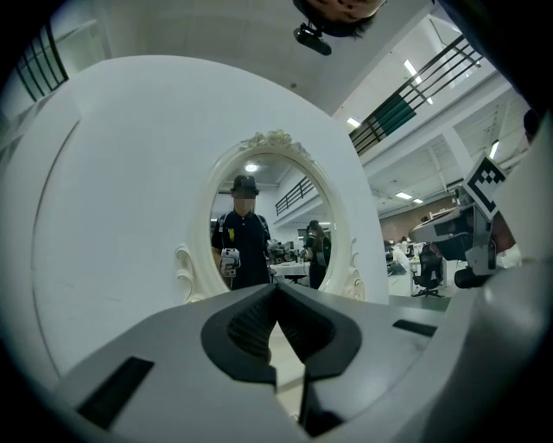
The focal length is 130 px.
| nearer to lens (the spot at column 378, row 266 / the spot at column 282, row 160) | spot at column 282, row 160 |
| the spot at column 321, row 205 or the spot at column 326, row 139 farther away | spot at column 326, row 139 |
| far object the spot at column 207, row 235 vs the spot at column 260, row 154 | spot at column 260, row 154 |
